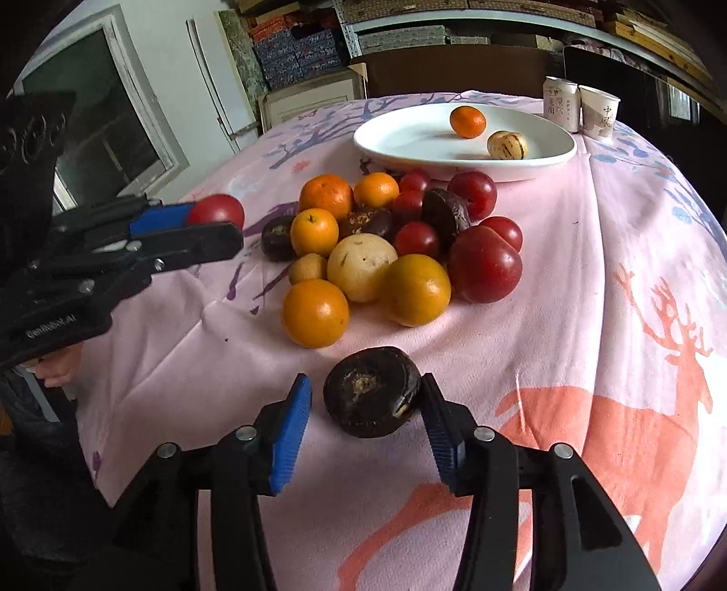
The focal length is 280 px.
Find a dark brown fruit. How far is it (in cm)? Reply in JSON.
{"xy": [371, 391], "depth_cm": 10.9}
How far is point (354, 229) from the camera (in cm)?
18.5
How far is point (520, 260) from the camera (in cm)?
12.7
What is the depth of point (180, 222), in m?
0.11
